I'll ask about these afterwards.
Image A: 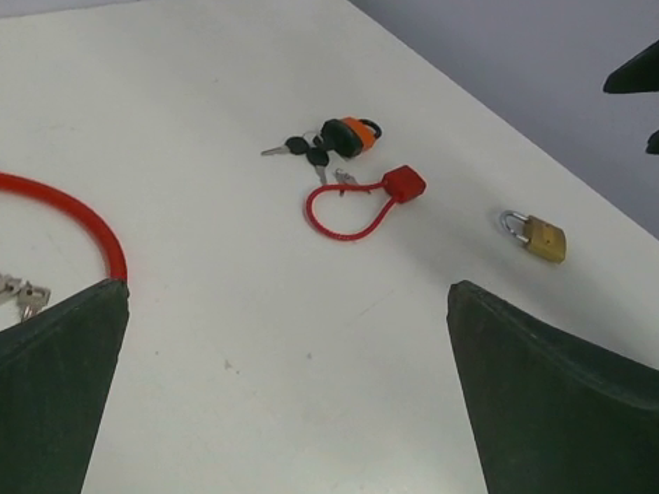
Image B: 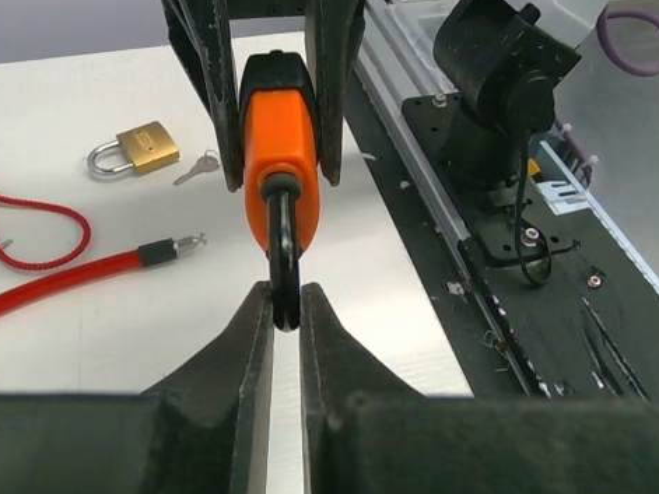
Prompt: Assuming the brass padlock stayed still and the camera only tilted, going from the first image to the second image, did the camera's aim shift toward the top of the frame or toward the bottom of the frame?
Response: toward the bottom of the frame

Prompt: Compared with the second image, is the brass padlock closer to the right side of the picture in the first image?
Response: yes

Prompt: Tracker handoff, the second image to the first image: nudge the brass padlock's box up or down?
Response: down

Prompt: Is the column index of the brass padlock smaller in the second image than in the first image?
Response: yes

